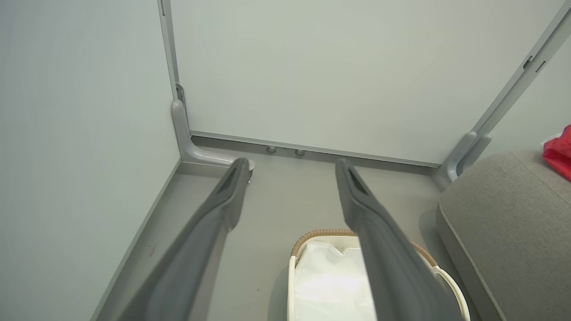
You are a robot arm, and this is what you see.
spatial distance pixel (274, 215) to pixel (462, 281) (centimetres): 51.9
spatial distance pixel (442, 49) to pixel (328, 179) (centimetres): 49.9
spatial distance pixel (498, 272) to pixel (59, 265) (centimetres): 73.6
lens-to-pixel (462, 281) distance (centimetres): 53.6
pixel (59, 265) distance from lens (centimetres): 25.3
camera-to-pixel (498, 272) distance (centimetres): 41.0
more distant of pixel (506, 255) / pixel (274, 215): pixel (274, 215)
